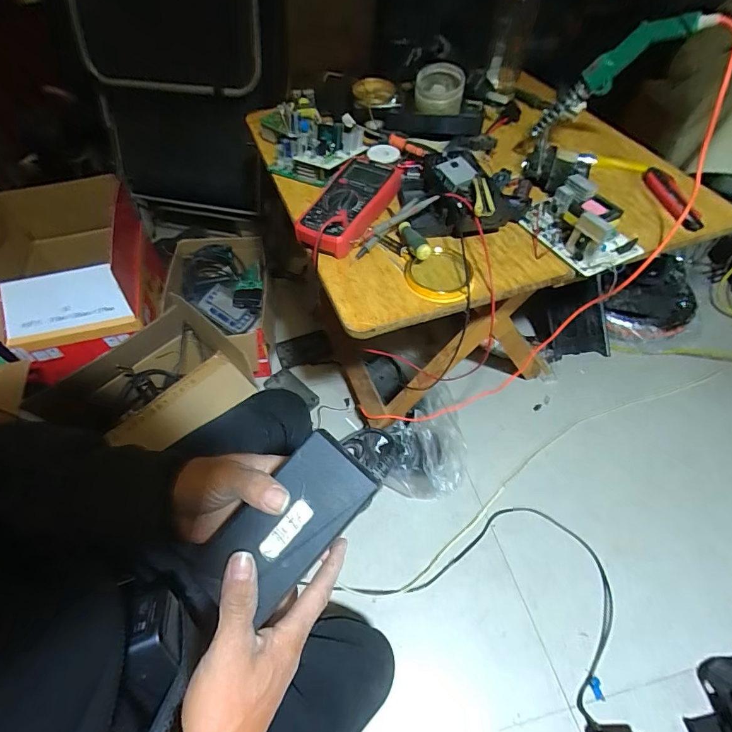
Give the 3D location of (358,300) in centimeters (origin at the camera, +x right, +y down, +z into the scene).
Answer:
(-1.2, -8.7, 54.7)

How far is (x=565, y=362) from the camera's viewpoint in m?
1.156

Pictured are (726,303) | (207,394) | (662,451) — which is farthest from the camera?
(726,303)

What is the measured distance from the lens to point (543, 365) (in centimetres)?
104.7

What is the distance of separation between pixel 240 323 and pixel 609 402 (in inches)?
37.79

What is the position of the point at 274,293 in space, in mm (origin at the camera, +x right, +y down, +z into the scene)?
(-292, -226, 1254)

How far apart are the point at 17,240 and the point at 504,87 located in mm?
1191

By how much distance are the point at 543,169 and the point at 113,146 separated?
1138 millimetres

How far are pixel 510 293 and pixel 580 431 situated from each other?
0.633 meters

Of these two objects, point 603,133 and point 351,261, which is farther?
point 603,133

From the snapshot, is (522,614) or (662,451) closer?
(522,614)

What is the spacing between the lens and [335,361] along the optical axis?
44.76 inches

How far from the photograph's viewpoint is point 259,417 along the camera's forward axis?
61.1 centimetres

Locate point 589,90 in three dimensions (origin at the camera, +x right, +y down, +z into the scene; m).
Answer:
(0.328, -0.409, 0.640)

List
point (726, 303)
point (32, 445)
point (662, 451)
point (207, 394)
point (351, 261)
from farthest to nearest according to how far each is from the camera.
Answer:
point (726, 303)
point (662, 451)
point (207, 394)
point (351, 261)
point (32, 445)

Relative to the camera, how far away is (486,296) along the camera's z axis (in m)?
0.553

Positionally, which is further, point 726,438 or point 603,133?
point 726,438

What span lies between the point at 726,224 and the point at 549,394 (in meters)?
0.552

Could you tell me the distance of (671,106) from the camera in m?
1.130

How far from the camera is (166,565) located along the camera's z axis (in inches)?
17.10

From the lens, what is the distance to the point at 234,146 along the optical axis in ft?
3.406

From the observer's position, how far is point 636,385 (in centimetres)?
109.6

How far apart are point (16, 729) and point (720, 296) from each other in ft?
5.660
